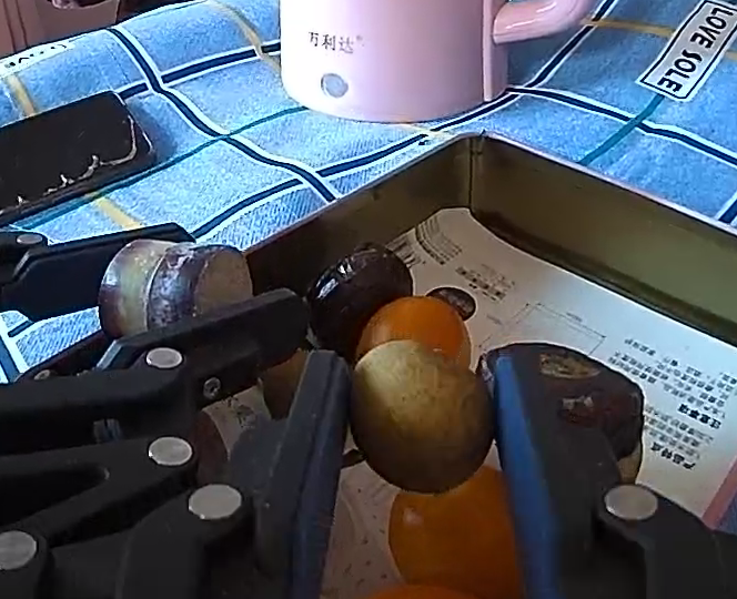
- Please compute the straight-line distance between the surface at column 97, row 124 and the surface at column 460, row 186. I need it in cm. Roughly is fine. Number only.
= 21
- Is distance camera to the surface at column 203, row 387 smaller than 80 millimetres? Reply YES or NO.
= NO
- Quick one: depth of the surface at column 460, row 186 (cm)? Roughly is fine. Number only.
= 27
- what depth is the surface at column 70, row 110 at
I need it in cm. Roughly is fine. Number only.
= 36
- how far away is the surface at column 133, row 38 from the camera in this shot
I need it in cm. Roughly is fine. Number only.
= 40
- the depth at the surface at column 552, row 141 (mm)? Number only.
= 335
